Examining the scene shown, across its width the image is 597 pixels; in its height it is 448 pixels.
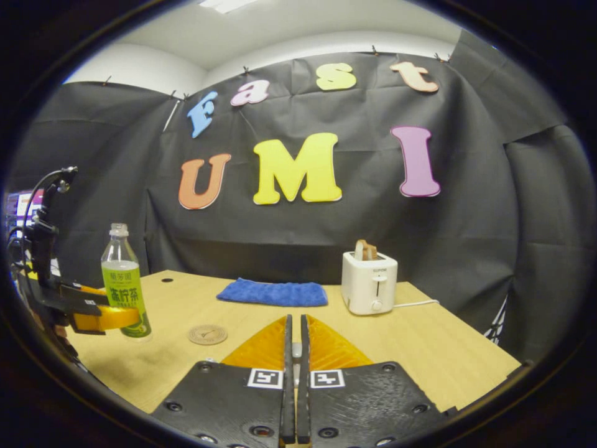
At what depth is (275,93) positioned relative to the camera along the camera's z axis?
0.842m

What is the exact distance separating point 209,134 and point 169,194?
0.440 meters

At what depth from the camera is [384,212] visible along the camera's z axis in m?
0.643

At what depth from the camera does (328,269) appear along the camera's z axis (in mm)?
710

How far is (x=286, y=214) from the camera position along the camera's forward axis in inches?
29.86

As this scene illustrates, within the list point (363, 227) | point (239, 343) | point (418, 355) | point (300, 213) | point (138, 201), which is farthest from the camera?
point (138, 201)

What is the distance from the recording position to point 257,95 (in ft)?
2.857

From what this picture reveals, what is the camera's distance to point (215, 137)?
0.912 metres

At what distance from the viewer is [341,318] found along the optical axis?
0.455 m

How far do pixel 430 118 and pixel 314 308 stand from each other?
0.903 m

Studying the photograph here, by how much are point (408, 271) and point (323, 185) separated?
49.2 cm

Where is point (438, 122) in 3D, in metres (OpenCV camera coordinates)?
(0.557, -0.468, 0.538)

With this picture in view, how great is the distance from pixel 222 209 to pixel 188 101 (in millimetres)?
1126

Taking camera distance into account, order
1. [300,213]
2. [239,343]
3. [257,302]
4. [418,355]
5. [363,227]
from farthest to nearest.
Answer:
[300,213] > [363,227] > [257,302] > [239,343] > [418,355]

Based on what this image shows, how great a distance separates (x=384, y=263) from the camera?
452 mm

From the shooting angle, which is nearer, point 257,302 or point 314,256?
point 257,302

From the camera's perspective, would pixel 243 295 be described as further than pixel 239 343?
Yes

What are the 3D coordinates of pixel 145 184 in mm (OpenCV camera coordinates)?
(-960, -290, 949)

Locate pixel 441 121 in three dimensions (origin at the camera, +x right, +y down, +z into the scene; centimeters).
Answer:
(57.1, -47.4, 53.3)

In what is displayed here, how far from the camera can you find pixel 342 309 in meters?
0.508

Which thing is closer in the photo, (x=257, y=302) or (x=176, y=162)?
(x=257, y=302)

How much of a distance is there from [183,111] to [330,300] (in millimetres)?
1585

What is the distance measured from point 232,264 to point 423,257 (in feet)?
2.512
